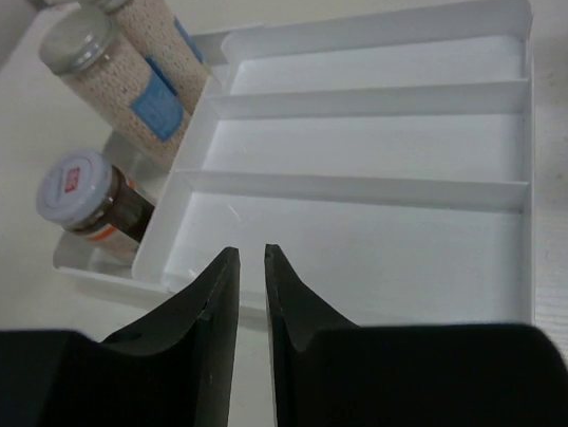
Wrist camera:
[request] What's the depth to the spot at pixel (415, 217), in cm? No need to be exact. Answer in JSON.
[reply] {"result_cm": 30}
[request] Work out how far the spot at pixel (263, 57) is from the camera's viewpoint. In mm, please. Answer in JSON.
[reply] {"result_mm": 422}
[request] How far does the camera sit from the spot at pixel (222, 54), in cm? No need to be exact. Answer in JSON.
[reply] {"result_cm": 43}
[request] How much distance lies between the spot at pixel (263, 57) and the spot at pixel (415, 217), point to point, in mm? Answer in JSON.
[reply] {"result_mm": 236}
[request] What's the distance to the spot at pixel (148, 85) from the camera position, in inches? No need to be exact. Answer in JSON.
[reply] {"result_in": 13}
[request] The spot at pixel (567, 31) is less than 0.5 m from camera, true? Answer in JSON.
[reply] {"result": true}
